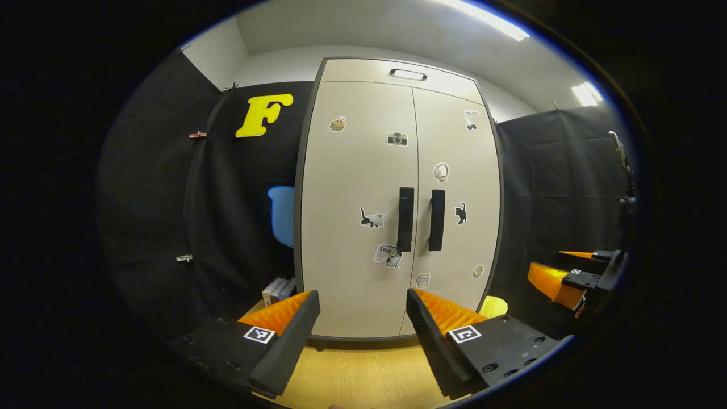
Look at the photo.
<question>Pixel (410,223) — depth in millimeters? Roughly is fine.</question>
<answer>358</answer>
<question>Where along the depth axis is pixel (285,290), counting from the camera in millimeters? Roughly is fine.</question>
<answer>500</answer>
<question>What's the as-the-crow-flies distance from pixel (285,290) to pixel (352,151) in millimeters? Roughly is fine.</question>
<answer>518</answer>
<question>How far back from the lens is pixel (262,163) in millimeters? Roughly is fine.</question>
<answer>766</answer>
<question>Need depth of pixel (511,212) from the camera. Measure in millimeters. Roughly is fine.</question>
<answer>735</answer>
